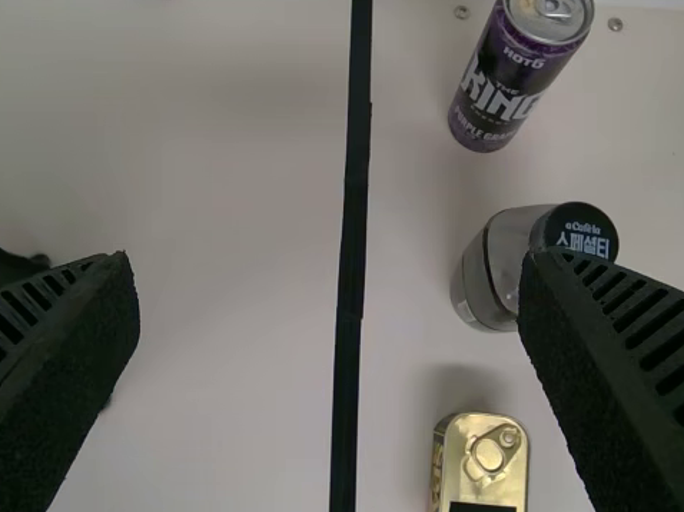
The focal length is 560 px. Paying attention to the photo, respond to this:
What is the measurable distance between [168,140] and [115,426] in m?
0.216

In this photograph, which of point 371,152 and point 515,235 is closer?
point 515,235

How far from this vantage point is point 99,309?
95mm

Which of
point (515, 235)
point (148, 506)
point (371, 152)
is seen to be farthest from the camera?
point (371, 152)

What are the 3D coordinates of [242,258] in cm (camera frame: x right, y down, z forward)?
(-7.4, 0.1, 42.8)

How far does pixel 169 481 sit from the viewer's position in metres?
0.392

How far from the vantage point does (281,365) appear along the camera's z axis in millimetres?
411

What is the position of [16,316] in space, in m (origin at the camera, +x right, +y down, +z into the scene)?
(-0.048, 0.009, 0.085)

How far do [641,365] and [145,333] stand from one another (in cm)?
38.5

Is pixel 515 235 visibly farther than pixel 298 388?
No

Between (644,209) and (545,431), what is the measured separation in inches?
7.72

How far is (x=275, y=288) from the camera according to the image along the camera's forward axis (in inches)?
16.67

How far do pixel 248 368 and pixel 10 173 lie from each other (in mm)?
239

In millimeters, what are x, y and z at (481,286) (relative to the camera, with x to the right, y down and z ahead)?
(84, 18, 336)

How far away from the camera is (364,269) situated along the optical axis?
1.404ft

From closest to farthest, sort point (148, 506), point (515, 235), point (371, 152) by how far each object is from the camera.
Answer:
point (515, 235) → point (148, 506) → point (371, 152)

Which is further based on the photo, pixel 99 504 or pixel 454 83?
pixel 454 83

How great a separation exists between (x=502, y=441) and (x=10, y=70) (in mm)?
471

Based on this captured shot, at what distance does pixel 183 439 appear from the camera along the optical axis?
0.399m

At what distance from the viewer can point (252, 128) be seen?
45.3cm

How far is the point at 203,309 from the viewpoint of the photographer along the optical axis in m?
0.419

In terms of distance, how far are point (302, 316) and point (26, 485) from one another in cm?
34.7

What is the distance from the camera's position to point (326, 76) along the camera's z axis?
1.524 feet
